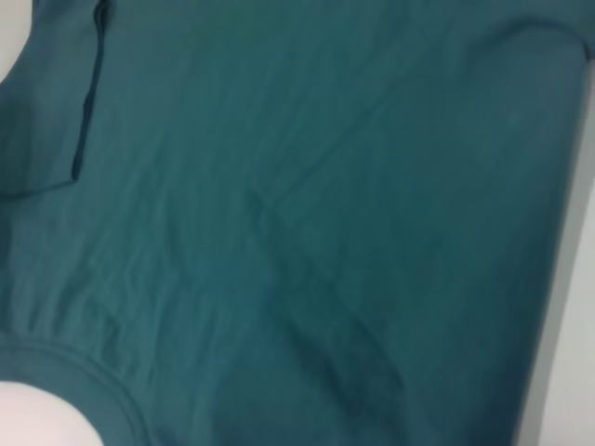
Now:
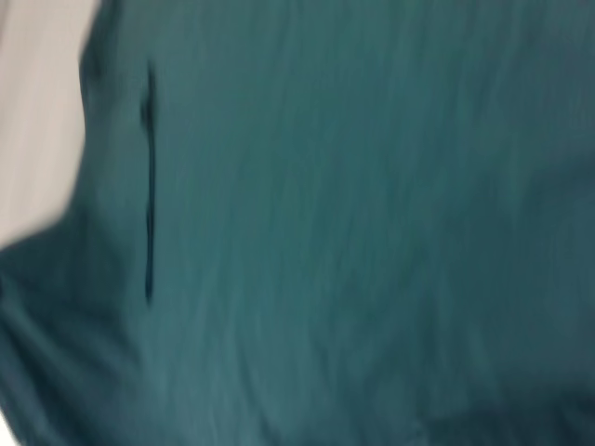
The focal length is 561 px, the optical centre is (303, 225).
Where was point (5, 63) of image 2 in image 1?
out of view
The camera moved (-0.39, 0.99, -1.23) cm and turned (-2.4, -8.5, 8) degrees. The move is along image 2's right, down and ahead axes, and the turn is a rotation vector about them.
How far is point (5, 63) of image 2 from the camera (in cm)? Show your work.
Same point in image 1: out of view, so can't triangulate
Depth by eye ≈ 77.3 cm
